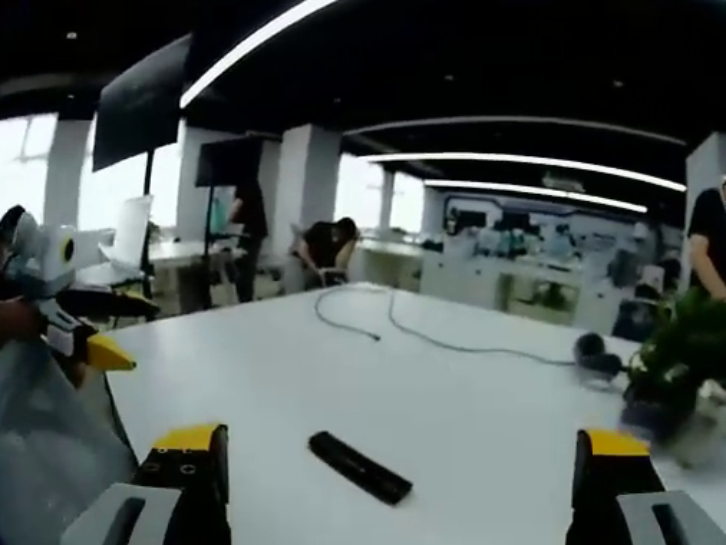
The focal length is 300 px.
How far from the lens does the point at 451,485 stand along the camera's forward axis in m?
0.289

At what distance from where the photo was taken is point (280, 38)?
201.1 centimetres

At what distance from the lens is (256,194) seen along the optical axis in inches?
96.19

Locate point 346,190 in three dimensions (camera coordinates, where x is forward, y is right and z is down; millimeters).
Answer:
(5033, -298, -1400)

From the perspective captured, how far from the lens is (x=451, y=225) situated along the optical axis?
210.57 inches

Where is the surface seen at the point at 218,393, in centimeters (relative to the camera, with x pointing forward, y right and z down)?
(45.1, -25.3, 20.3)

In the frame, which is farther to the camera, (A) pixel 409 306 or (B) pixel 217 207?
(B) pixel 217 207

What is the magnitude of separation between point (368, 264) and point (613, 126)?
3.421 meters

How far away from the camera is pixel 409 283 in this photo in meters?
3.807

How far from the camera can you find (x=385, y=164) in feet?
17.748

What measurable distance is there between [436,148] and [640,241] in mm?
3755

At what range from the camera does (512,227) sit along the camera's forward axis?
4.910m

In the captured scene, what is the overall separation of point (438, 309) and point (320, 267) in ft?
4.750

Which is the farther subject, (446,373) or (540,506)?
(446,373)

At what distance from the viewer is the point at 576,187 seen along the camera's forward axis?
4.093m

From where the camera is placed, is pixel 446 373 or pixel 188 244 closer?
pixel 446 373

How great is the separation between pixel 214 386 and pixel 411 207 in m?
5.245
